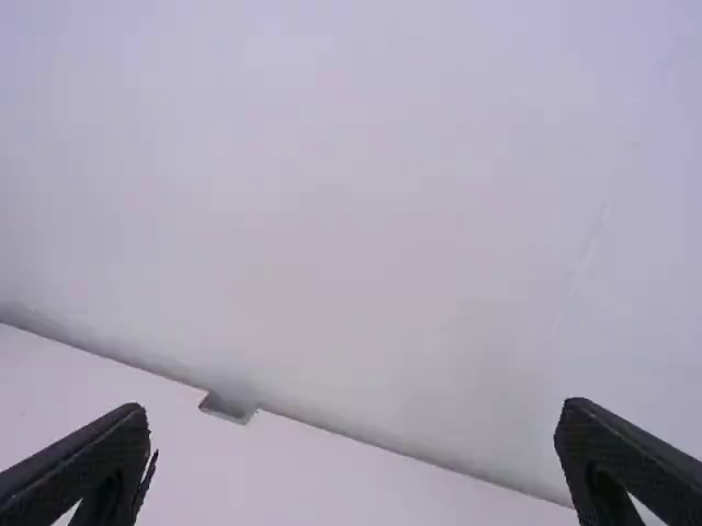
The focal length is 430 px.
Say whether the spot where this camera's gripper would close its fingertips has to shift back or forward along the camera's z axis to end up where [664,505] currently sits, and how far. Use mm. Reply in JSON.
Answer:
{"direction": "back", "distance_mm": 31}

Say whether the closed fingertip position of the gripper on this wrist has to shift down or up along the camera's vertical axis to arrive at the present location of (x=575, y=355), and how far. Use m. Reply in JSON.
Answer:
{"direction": "down", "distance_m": 0.053}

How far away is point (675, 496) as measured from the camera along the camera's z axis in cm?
6.1

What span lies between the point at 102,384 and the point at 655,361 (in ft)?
2.024

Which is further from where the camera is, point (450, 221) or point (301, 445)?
point (301, 445)

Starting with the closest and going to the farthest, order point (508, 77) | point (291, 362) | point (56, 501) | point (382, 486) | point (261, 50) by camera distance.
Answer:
point (56, 501), point (508, 77), point (261, 50), point (382, 486), point (291, 362)

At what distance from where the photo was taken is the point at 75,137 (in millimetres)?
476

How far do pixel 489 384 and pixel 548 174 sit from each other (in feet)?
0.751

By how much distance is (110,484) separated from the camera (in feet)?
0.270

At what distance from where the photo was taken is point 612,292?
398 millimetres

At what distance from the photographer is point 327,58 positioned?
0.380 m

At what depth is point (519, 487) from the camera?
0.510 m

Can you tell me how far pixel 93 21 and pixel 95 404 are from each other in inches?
16.37

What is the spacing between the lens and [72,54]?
439 mm

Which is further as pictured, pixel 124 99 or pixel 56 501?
pixel 124 99

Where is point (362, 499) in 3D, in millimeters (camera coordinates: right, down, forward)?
(11, 245, 453)

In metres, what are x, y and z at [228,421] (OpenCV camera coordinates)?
(-0.148, 0.184, 0.514)

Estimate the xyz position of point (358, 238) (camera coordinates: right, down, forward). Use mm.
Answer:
(6, -30, 438)

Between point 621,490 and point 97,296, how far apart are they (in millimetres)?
619

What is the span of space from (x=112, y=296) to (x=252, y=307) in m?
0.202

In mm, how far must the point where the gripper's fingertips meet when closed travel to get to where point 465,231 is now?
339

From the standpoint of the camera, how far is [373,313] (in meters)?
0.469

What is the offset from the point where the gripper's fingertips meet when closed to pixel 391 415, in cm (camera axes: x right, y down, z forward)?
(4.6, 14.3, 42.3)

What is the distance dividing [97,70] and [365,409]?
476 mm

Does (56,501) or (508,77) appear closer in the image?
(56,501)

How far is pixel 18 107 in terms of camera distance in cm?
47.9

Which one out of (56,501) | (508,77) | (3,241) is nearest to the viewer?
(56,501)
